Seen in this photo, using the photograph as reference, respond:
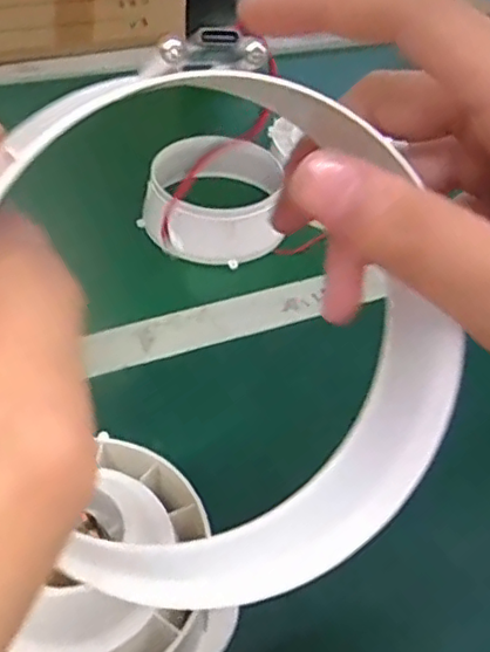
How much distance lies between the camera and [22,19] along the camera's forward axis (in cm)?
74.2

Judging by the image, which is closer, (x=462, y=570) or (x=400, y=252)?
(x=400, y=252)

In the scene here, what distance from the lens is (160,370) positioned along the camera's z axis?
1.592ft

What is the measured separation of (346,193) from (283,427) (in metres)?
0.28

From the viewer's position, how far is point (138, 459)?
0.39m

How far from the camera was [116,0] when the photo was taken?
2.514 ft

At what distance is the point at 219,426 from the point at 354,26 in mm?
308

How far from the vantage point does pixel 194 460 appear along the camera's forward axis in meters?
0.43

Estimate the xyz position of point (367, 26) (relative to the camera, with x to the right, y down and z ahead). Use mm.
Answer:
(30, -73, 163)

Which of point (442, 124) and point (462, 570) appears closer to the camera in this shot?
point (442, 124)

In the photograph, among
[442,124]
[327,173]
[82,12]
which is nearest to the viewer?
[327,173]

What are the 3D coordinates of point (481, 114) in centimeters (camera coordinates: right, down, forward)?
(5.6, -5.0, 15.9)

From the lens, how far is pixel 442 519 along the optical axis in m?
0.40

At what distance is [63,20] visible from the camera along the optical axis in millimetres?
760

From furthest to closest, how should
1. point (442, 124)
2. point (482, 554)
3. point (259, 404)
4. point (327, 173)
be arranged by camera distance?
point (259, 404) → point (482, 554) → point (442, 124) → point (327, 173)

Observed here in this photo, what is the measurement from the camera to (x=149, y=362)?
0.49 metres

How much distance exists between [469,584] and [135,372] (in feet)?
0.80

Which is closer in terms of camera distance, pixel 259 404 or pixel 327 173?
pixel 327 173

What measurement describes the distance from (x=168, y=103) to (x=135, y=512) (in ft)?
2.52

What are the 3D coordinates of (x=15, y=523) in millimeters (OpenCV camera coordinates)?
(-36, 31, 115)

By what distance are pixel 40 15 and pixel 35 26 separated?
13 millimetres

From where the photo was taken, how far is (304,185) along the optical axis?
0.15 meters

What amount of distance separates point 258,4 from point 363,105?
0.142 feet
